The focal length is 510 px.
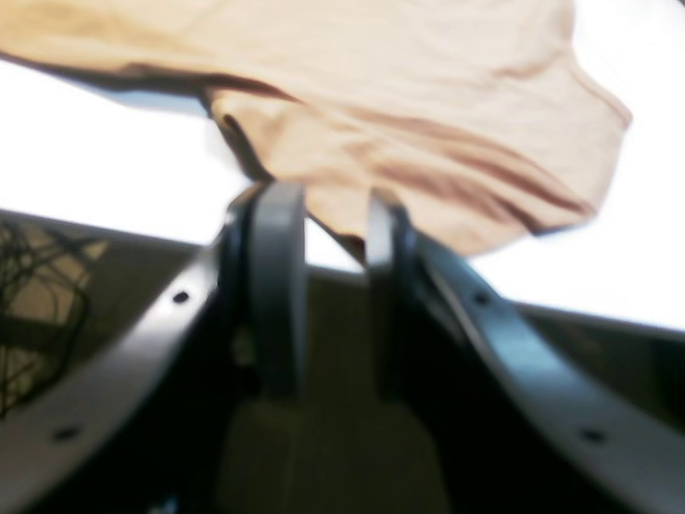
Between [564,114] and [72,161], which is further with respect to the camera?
[564,114]

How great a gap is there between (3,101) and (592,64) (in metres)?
0.374

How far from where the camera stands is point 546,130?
0.306 metres

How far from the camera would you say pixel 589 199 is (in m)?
0.269

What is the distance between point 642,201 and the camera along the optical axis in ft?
0.918

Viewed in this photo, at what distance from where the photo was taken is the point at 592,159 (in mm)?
294

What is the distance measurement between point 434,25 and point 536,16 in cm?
9.8

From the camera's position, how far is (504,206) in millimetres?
259

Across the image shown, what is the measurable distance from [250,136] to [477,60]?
0.183 m

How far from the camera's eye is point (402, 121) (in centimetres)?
28.7

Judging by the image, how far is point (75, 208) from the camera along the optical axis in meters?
0.212

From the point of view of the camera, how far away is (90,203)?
0.215 m

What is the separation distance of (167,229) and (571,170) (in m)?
0.215

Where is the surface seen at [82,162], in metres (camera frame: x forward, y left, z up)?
(0.230, 0.119, 0.043)

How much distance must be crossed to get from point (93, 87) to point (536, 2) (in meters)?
0.348

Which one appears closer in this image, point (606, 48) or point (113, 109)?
point (113, 109)

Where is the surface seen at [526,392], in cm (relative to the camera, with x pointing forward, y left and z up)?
(6.3, -2.3, -1.7)

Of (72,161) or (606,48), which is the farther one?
(606,48)

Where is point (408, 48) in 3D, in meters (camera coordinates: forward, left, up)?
(0.338, -0.043, 0.138)

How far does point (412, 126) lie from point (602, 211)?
11.0 cm

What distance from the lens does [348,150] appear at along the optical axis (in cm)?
26.3
